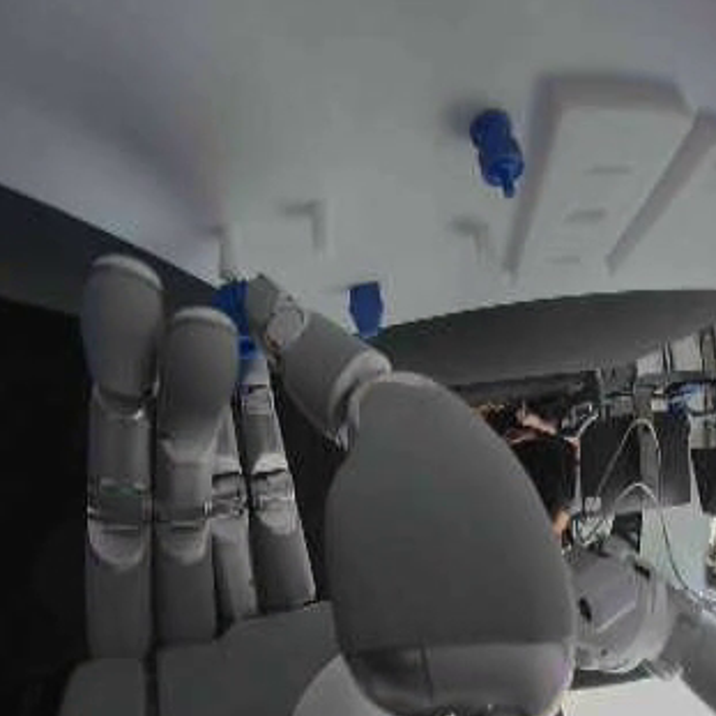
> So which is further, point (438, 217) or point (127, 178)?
Point (438, 217)
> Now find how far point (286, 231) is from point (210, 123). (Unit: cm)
5.8 cm
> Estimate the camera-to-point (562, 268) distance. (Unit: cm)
17.1 cm
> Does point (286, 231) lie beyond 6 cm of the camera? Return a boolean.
True
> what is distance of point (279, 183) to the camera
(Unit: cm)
10.7 cm
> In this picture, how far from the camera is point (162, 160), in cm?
8.3 cm
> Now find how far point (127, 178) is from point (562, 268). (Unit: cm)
22.0 cm
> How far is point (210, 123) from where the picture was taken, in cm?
7.8 cm
